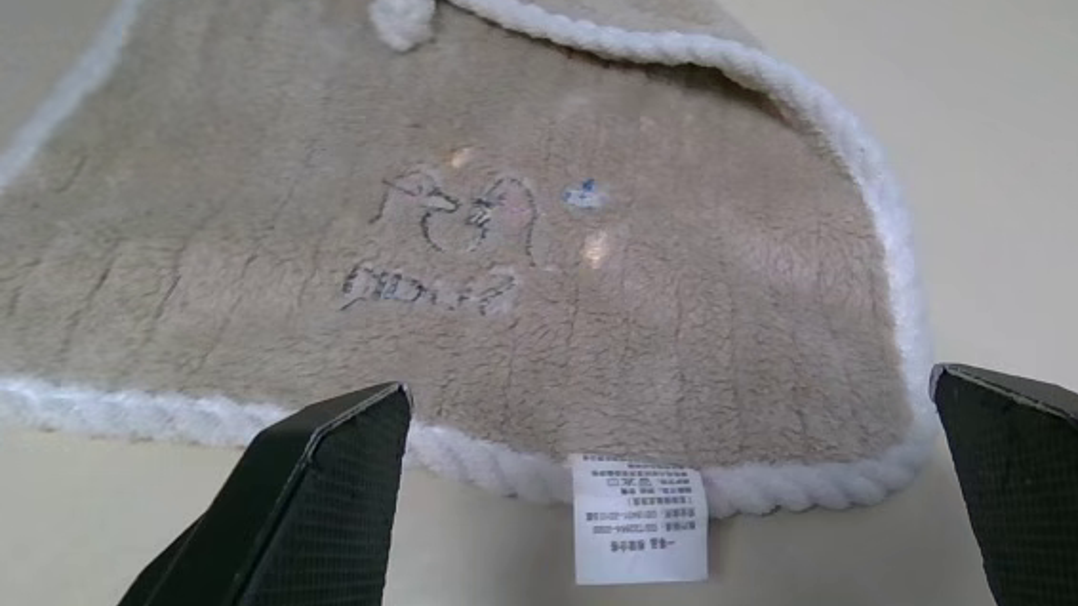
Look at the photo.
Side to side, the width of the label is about 2.5 centimetres.
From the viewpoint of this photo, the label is 14.1 centimetres away.
